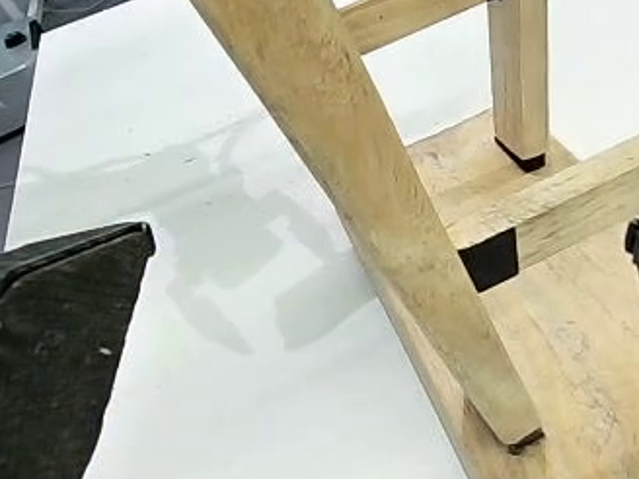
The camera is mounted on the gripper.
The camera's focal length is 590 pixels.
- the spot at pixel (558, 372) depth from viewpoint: 25.5 centimeters
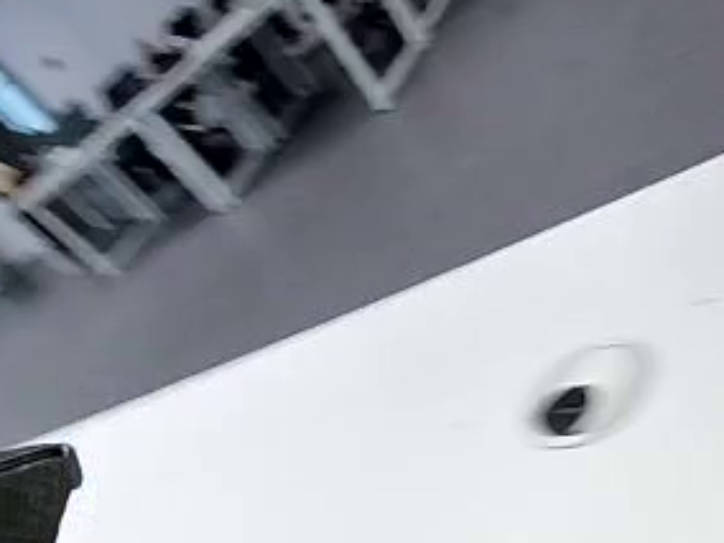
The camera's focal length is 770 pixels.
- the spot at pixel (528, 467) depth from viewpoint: 30.7 centimeters
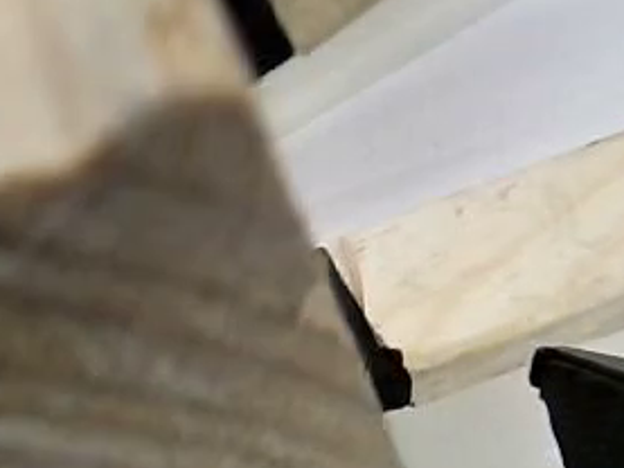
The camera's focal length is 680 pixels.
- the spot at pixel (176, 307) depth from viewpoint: 5.5 centimeters
